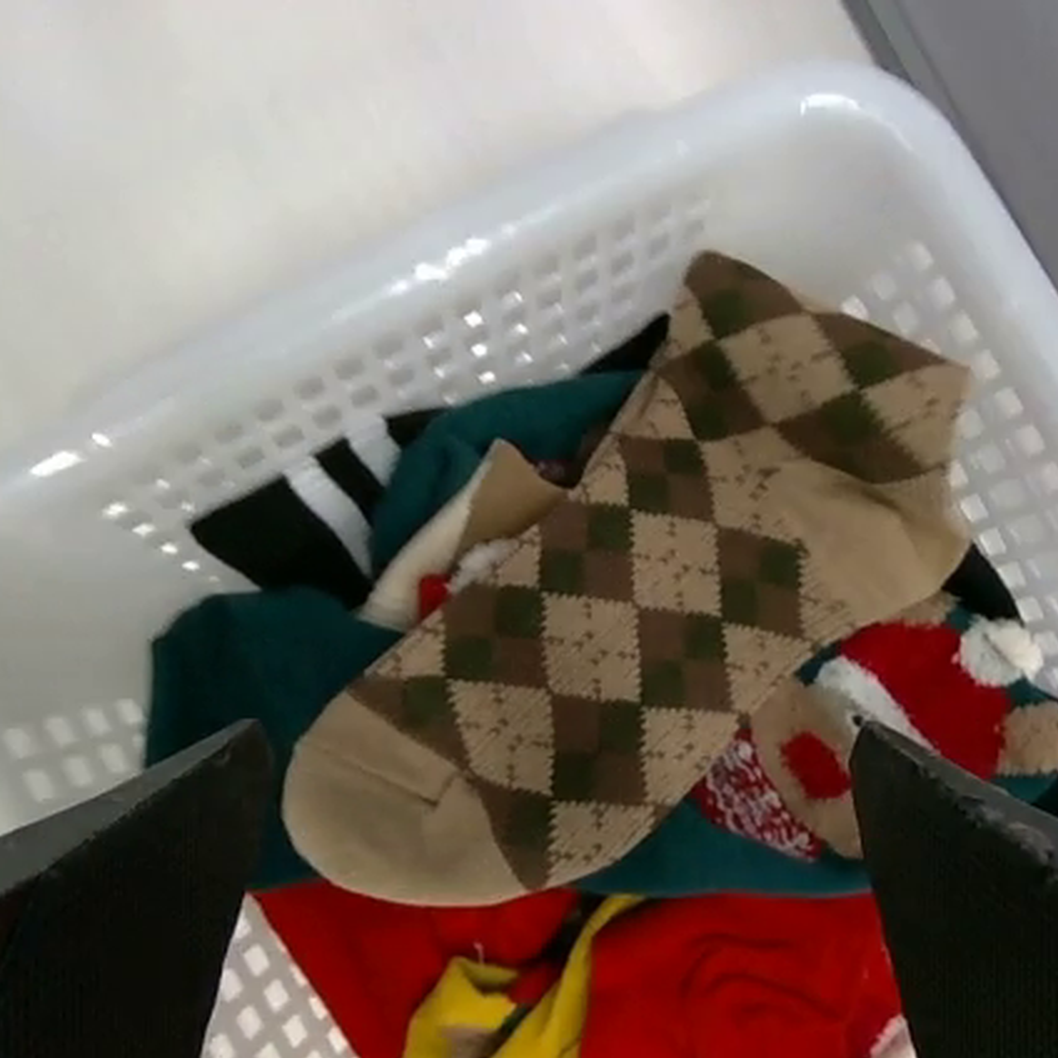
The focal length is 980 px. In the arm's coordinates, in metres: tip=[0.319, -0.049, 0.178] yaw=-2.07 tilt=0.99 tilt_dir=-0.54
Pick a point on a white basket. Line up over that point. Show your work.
White basket: pixel (530, 240)
Going straight down, the gripper lands at: (539, 733)
Offset right in the picture ≈ -0.005 m
Offset up in the picture ≈ 0.107 m
Picture right, in the arm's axes = (cos(yaw), sin(yaw)) = (cos(-2.07), sin(-2.07)) = (-0.479, -0.878)
Picture up, in the arm's axes = (-sin(yaw), cos(yaw)) = (0.878, -0.479)
Move = offset right × picture right + offset up × picture up = -0.005 × (-0.479, -0.878) + 0.107 × (0.878, -0.479) = (0.096, -0.047) m
New position = tip + move = (0.319, -0.049) + (0.096, -0.047) = (0.415, -0.096) m
Length of the move = √(0.096² + (-0.047)²) = 0.107 m
Lined up to begin with (within 0.02 m)? 0.107 ≥ 0.02, so no
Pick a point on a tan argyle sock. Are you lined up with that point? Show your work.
Tan argyle sock: pixel (657, 590)
Going straight down, the gripper lands at: (539, 733)
Offset right in the picture ≈ 0.029 m
Offset up in the picture ≈ 0.036 m
Picture right, in the arm's axes = (cos(yaw), sin(yaw)) = (cos(-2.07), sin(-2.07)) = (-0.479, -0.878)
Picture up, in the arm's axes = (-sin(yaw), cos(yaw)) = (0.878, -0.479)
Move = offset right × picture right + offset up × picture up = 0.029 × (-0.479, -0.878) + 0.036 × (0.878, -0.479) = (0.018, -0.043) m
New position = tip + move = (0.319, -0.049) + (0.018, -0.043) = (0.337, -0.092) m
Length of the move = √(0.018² + (-0.043)²) = 0.047 m
Lined up (within 0.02 m)? 0.047 ≥ 0.02, so no
